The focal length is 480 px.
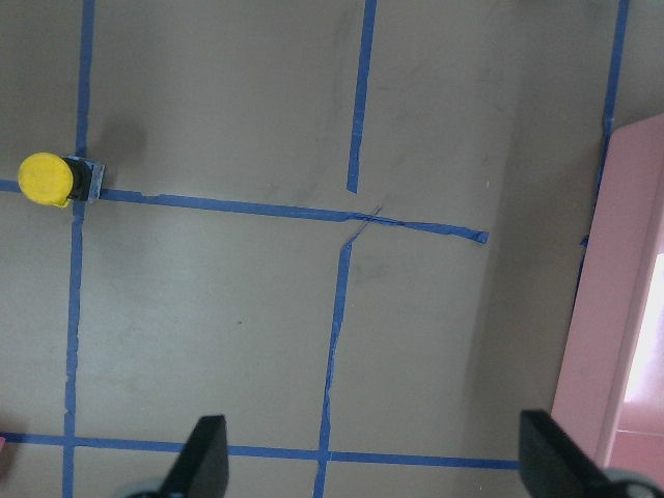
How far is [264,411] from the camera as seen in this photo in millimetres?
465

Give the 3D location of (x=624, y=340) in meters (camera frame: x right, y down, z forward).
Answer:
(0.235, 0.073, 0.388)

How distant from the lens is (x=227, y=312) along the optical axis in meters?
0.451

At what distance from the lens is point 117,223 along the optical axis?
1.421ft

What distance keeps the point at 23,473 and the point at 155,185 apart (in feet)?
1.000

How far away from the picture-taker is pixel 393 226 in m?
0.451

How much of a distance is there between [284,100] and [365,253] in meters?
0.157

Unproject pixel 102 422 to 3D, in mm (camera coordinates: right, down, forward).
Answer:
(-219, 163, 455)

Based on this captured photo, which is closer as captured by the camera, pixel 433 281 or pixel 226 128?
pixel 226 128

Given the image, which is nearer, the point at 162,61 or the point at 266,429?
the point at 162,61

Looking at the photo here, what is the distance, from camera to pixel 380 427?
0.476m

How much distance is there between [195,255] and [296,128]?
0.148m

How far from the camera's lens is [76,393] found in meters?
0.450

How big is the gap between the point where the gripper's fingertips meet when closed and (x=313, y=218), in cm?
30.0

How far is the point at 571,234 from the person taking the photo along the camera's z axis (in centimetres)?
46.5

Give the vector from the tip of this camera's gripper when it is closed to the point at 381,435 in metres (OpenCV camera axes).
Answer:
(0.035, 0.125, 0.317)

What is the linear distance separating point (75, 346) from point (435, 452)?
0.362 m

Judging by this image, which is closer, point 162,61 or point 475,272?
point 162,61

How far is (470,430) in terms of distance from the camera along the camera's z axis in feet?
1.586

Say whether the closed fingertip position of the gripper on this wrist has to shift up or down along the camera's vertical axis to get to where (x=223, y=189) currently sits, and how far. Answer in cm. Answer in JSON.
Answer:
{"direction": "up", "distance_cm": 11.3}

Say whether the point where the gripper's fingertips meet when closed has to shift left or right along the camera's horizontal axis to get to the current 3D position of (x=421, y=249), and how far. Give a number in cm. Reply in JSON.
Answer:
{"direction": "right", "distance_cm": 7.1}

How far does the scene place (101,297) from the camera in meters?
0.440

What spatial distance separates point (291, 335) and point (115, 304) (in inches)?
6.44

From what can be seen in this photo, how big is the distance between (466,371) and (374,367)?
9.2 cm

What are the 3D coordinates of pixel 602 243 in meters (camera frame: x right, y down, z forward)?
(0.247, -0.007, 0.442)
